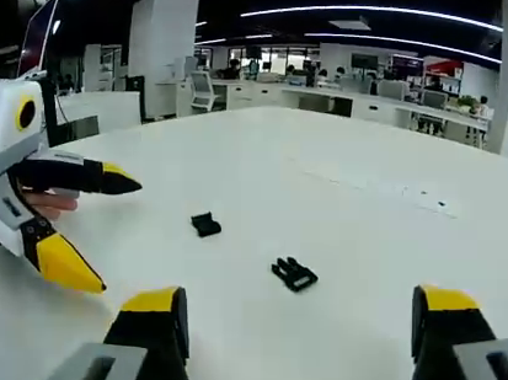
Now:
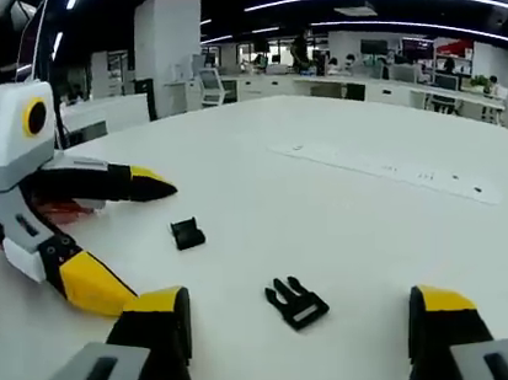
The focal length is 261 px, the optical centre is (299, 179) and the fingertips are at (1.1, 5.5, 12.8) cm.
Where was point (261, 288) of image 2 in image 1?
[267, 264]
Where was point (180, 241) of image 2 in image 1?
[202, 230]
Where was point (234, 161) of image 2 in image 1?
[229, 168]
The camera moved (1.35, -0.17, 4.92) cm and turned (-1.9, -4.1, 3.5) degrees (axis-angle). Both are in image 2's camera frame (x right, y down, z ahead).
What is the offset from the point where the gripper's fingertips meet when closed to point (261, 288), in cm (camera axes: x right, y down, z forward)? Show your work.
Same point in image 1: (267, 264)
Lens distortion: small
With the camera's turn undone = (267, 264) rotated by (1.9, 4.1, -3.5) degrees = (291, 255)
Shift in y = 255 − 288 = -33 px
Pixels from centre = 255 − 179 = 76 px
Depth = (focal length × move down − pixels from centre × move ahead) / shift = (261 × (-0.17) − 76 × 4.92) / (-33) = (-44.37 − 373.92) / (-33) = -418.29 / (-33) = 12.7 cm
Right of the camera ≈ -2.0 cm
Down from the camera ≈ 5.7 cm
From the fingertips = (right, down, depth) − fingertips = (-2.0, 5.7, 12.7) − (1.1, 5.5, 12.8) = (-3.1, 0.2, -0.1) cm
Would closing now pinch that exact spot? maybe
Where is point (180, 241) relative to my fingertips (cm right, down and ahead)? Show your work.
Same point in image 1: (202, 230)
Lens distortion: too large to triangulate
Depth by eye ≈ 15.4 cm
Right of the camera ≈ -7.8 cm
Down from the camera ≈ 4.1 cm
From the fingertips = (right, down, depth) − fingertips = (-7.8, 4.1, 15.4) − (1.1, 5.5, 12.8) = (-8.9, -1.4, 2.6) cm
Would closing now pinch that exact spot? no
